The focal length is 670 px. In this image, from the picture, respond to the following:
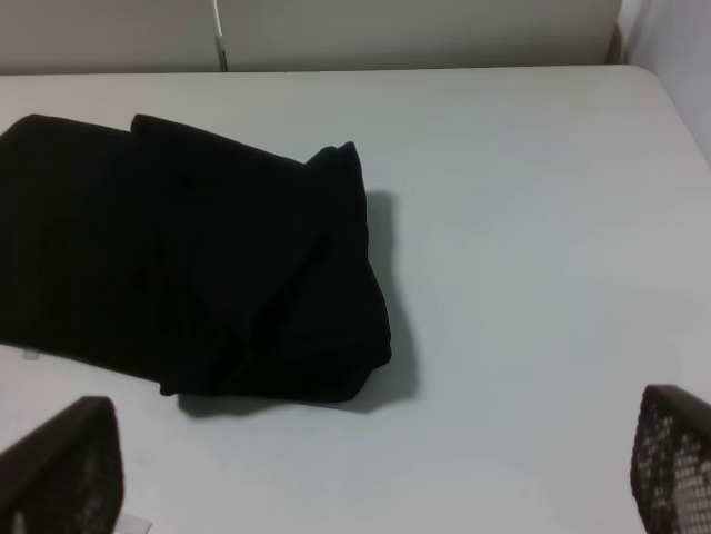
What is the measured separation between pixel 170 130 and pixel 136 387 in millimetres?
204

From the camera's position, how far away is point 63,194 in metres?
0.537

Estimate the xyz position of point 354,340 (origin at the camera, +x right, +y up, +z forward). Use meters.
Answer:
(-0.002, -0.044, 0.410)

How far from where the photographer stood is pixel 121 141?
1.908 ft

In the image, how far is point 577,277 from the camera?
1.637ft

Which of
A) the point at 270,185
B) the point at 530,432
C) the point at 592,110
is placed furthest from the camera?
the point at 592,110

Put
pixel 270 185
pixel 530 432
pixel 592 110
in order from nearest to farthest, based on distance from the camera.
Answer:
pixel 530 432 → pixel 270 185 → pixel 592 110

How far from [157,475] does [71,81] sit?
1.467ft

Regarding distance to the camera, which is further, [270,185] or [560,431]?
[270,185]

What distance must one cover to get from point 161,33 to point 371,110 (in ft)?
0.766

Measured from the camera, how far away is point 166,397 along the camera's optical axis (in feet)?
1.409

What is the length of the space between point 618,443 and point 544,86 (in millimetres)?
386

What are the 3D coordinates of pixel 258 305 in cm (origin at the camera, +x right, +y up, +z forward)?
(-6.2, -2.3, 41.9)

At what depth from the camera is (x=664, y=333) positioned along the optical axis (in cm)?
46.5

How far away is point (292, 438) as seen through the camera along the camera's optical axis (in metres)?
0.411

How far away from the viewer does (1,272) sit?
0.491 m

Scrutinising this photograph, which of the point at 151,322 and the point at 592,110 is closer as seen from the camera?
the point at 151,322

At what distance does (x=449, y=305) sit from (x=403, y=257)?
5.6 centimetres

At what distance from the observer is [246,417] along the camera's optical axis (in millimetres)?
420

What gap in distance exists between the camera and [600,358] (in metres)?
0.451

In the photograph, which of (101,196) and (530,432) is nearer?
(530,432)

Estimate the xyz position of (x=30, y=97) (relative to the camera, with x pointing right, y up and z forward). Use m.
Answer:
(-0.315, 0.164, 0.659)

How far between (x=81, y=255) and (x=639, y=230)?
0.422m
